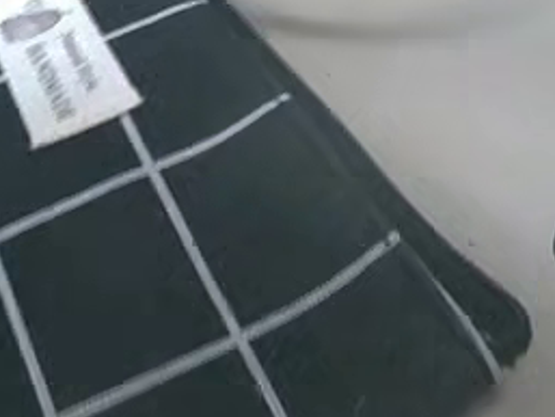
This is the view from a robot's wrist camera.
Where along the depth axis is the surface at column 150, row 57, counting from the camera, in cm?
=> 16.8 cm
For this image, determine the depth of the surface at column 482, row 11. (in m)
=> 0.186 m
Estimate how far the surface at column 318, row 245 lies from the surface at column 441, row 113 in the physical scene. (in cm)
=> 4.8 cm
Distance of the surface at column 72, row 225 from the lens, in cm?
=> 14.3 cm
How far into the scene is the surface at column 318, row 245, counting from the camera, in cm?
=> 13.8 cm
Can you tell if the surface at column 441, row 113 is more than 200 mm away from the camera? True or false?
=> false
